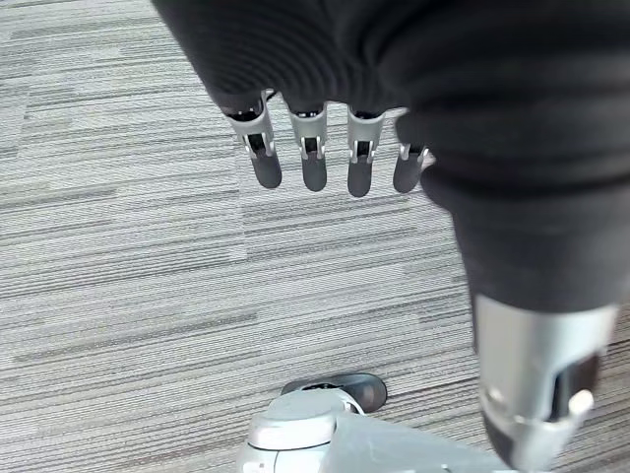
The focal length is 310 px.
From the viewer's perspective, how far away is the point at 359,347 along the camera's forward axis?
526mm

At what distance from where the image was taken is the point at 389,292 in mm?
557

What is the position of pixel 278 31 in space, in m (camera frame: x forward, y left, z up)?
(0.063, 0.009, 0.046)

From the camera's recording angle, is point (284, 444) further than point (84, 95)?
No

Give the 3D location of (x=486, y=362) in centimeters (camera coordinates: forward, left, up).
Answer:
(7.4, -4.0, -2.6)

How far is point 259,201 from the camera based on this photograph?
59.7 cm

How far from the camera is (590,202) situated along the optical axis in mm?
49

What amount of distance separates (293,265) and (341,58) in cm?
50.5

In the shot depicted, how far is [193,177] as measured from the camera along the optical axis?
597 mm

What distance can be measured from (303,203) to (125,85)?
0.46 meters

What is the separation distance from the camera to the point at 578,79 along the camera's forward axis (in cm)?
4.2

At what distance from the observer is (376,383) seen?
0.51 metres

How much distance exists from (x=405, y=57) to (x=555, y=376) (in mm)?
72

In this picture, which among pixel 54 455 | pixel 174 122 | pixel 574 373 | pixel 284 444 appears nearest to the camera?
pixel 574 373

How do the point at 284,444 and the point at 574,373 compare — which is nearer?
the point at 574,373

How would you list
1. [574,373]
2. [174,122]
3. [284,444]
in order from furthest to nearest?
1. [174,122]
2. [284,444]
3. [574,373]

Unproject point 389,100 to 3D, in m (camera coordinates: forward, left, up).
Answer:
(0.083, -0.018, 0.042)

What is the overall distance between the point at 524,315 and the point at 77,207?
712 mm

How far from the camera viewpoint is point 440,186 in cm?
6.3

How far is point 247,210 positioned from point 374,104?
52.7cm

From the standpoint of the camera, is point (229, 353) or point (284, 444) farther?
point (229, 353)

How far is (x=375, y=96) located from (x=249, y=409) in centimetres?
53.0

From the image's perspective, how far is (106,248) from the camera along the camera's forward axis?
0.55 meters
